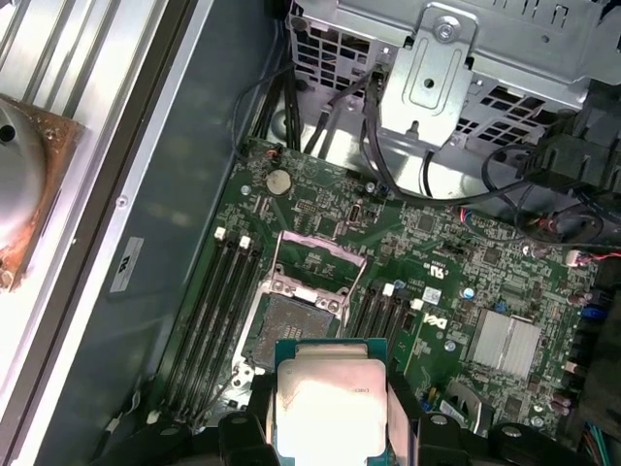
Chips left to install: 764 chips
Q1. Tell me if pixel (602,163) is farther away than the motherboard @ (427,234). Yes or no?
A1. no

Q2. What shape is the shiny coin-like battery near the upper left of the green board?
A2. It is round, like a flat disc.

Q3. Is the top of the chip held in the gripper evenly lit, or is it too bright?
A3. It is very bright and looks washed out to almost white.

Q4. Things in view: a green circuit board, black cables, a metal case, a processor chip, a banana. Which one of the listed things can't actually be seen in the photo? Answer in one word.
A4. Banana

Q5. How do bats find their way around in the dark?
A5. Many bats make high-pitched calls and listen for the echoes.

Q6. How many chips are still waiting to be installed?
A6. 764 chips

